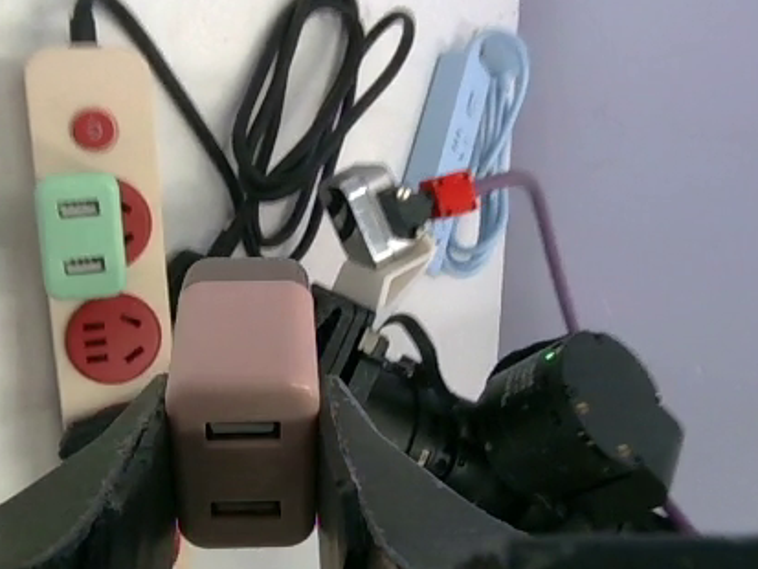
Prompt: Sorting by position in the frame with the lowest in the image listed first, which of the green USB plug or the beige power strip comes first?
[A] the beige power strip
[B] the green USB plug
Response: [B]

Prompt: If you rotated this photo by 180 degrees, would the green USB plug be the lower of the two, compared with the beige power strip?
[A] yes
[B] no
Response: [B]

